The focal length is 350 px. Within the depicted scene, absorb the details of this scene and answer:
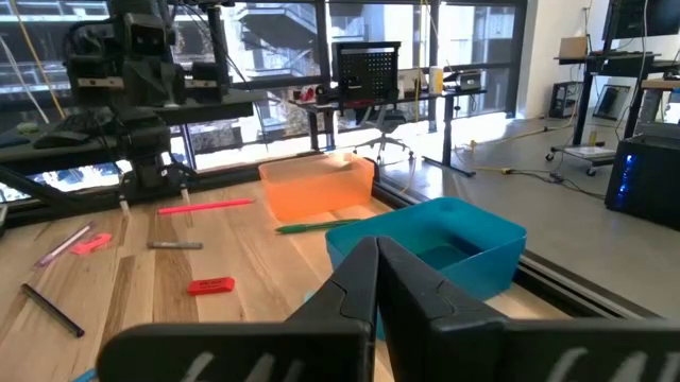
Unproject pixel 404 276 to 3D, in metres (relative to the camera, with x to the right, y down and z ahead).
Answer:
(0.013, 0.019, 0.076)

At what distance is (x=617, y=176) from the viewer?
234.3 cm

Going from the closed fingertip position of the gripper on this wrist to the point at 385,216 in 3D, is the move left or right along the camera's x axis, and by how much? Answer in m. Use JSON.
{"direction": "right", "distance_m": 0.035}

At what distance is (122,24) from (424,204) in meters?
0.491

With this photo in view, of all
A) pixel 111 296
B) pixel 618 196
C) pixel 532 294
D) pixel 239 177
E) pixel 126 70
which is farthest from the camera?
pixel 618 196

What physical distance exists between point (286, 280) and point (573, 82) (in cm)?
565.9

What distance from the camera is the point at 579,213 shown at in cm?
238.7

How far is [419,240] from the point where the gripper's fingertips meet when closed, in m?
0.336

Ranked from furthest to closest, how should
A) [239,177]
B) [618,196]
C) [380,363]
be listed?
[618,196], [239,177], [380,363]

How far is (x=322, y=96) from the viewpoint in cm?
255.3

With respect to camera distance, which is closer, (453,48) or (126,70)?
(126,70)

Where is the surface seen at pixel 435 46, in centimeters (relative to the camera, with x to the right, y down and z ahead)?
(104.8, -172.8, 404.1)

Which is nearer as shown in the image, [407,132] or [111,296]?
[111,296]

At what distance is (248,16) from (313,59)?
75.5 cm

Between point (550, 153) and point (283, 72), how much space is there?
2880mm

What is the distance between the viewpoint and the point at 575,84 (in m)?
4.728

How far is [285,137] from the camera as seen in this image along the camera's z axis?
3.735 meters

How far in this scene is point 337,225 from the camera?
527 mm

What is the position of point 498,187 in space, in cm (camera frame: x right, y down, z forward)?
(130.6, -4.4, 293.7)

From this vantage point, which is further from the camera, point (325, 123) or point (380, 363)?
point (325, 123)

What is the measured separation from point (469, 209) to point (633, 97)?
316.2 centimetres

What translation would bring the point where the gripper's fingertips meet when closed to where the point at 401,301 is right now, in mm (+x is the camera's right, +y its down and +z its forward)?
(1, 5, -34)

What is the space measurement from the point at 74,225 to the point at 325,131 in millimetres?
3279

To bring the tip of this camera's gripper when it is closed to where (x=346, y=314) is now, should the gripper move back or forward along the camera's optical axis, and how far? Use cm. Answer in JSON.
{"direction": "back", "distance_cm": 5.0}

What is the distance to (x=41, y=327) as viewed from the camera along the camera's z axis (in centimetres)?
34.8

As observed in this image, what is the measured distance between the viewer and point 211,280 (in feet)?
1.316

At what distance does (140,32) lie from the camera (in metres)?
0.468
